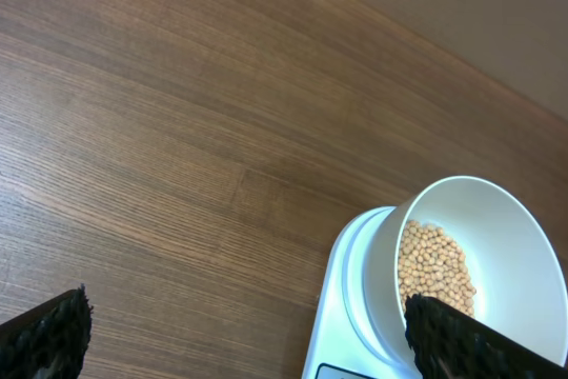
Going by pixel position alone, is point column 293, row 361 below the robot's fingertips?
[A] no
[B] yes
B
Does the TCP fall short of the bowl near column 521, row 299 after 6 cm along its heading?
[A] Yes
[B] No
A
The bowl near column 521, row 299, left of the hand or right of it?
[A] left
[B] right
B
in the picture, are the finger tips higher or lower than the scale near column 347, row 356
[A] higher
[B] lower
A
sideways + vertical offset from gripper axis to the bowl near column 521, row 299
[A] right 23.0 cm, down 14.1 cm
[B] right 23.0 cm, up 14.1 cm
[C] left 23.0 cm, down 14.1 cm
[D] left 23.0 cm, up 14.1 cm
A
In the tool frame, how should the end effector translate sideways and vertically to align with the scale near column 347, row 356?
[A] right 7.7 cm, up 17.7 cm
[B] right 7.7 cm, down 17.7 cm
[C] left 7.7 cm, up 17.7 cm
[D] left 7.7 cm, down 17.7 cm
B
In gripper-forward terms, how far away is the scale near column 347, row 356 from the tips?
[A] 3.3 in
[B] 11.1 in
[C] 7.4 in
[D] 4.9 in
D
